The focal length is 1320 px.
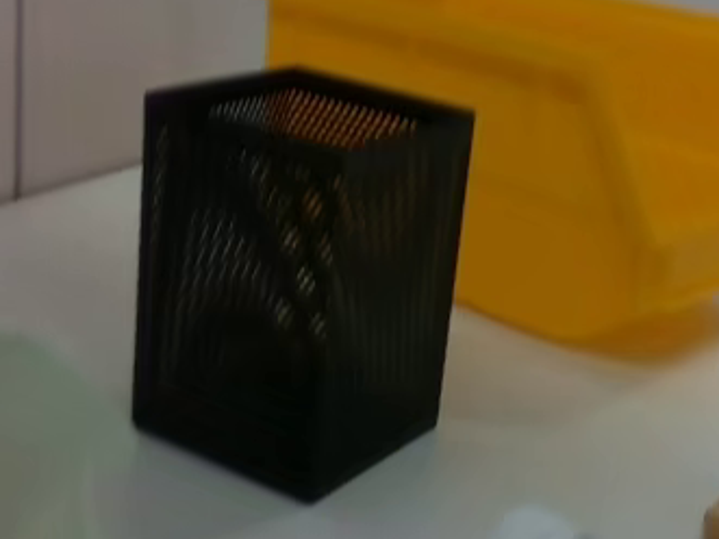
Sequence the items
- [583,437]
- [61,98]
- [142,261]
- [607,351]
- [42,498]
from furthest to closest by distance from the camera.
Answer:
[61,98] > [607,351] > [583,437] > [142,261] > [42,498]

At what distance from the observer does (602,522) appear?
39.4 centimetres

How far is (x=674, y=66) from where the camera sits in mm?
585

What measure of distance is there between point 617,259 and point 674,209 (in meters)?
0.126

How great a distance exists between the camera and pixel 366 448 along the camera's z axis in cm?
40.2

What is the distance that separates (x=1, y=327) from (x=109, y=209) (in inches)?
5.70

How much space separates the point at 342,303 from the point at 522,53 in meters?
0.158

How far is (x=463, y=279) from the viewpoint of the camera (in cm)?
53.5

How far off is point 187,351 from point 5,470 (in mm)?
66

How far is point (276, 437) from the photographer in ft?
1.260

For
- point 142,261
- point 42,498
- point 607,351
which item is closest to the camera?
point 42,498

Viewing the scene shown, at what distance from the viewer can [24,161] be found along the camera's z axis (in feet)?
2.034

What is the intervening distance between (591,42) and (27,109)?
0.263 metres

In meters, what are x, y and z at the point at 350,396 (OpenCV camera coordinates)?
(-0.002, 0.037, 0.386)

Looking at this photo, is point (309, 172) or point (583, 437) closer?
point (309, 172)

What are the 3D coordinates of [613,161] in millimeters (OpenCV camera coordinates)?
(90, -38, 466)

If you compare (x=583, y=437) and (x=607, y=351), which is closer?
(x=583, y=437)

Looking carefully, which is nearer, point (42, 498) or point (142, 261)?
point (42, 498)

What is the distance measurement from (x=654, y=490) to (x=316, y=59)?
0.797ft

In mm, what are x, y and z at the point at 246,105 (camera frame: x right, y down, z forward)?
(-36, -52, 420)

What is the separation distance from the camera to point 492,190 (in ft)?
1.681

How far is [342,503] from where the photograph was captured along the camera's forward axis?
388 mm

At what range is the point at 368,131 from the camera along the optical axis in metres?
0.425
